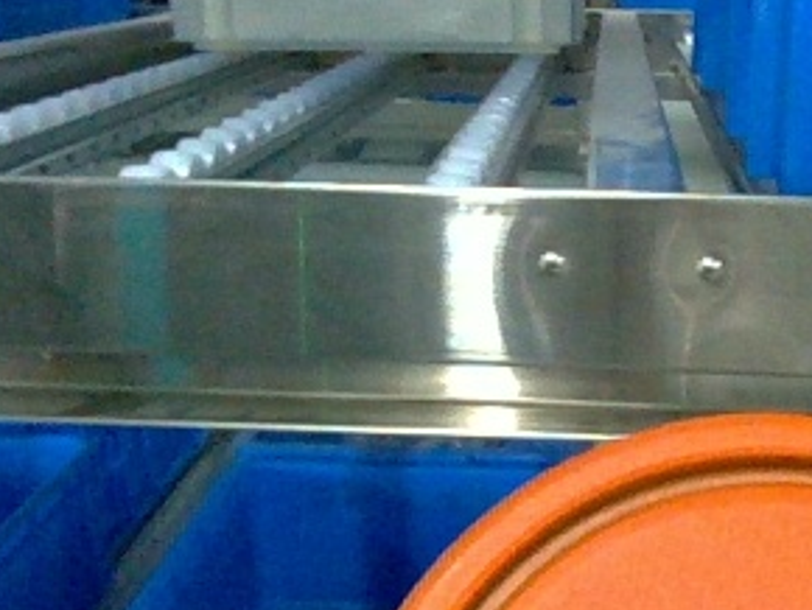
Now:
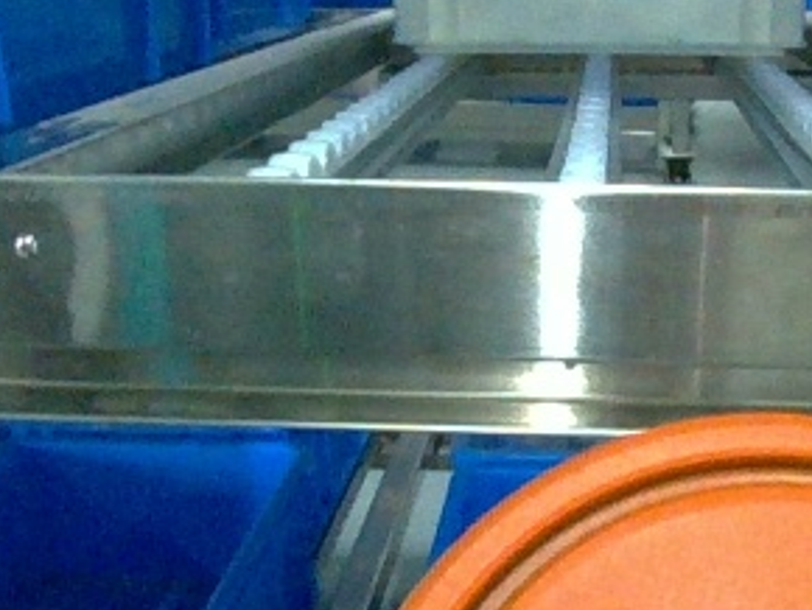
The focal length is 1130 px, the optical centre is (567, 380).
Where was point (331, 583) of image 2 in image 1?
[127, 575]
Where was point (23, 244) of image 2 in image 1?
out of view
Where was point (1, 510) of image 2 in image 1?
out of view
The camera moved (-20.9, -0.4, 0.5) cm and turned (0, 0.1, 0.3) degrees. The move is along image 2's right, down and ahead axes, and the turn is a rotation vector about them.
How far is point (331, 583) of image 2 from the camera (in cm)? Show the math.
In image 1: (127, 575)
Lens distortion: small
With the camera's turn undone = (127, 575) rotated by (0, -0.1, -0.3) degrees = (126, 577)
Parallax in x = 126 - 331 = -205 px
Pixels from centre = 126 - 567 = -441 px
Depth = (focal length * move right - pixels from centre * move ahead) / parallax = (1130 * (-20.9) - (-441) * 0.5) / (-205) = (-23617 - (-220.5)) / (-205) = -23396.5 / (-205) = 114.1 cm
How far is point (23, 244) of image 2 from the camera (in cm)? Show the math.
In image 1: out of view, so can't triangulate
Estimated depth: about 41.4 cm
